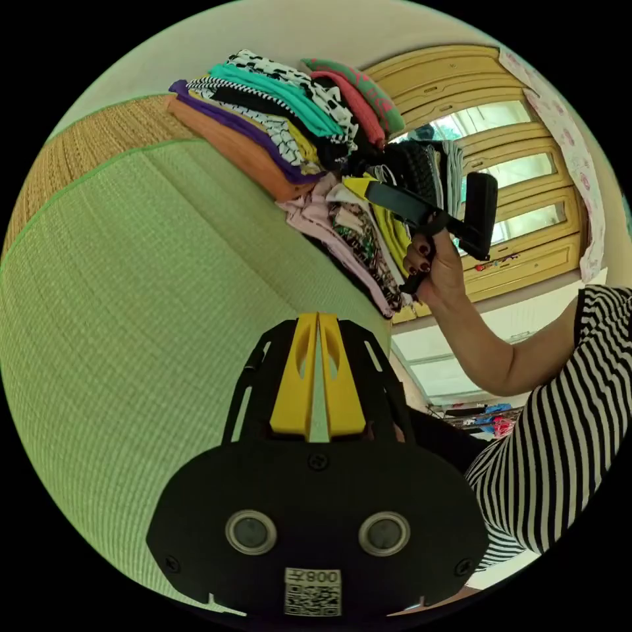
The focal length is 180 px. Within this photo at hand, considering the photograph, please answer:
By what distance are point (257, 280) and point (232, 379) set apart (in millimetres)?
197

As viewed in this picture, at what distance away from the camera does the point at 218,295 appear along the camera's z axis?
292 millimetres

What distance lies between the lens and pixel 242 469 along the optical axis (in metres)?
0.043

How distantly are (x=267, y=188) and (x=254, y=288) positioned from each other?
28.3 centimetres

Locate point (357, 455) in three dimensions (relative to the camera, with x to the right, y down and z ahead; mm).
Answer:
(13, 42, 48)

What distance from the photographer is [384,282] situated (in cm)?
63.3

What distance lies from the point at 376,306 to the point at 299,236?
0.415m

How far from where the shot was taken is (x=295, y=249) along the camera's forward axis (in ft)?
1.517

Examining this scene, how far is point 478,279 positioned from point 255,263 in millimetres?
2064

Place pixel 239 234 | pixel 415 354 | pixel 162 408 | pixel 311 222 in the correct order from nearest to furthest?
pixel 162 408 → pixel 239 234 → pixel 311 222 → pixel 415 354

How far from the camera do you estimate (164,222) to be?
22.7 centimetres

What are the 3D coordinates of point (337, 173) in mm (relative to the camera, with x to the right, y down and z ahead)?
(92, -675, 688)

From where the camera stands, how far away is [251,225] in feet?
1.226

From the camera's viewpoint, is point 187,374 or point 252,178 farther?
point 252,178

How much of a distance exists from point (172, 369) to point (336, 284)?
18.71 inches

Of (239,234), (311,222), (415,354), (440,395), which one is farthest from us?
(440,395)

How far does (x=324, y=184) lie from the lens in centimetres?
58.7

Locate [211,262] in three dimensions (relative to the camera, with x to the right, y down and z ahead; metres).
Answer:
(-0.189, -0.105, 0.291)

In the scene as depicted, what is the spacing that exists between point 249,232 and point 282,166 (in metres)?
0.184

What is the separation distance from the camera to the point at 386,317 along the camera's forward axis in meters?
0.746

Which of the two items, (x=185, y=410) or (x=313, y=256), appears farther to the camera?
(x=313, y=256)

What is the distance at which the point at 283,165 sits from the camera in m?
0.342

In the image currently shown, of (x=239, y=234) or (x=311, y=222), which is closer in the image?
(x=239, y=234)
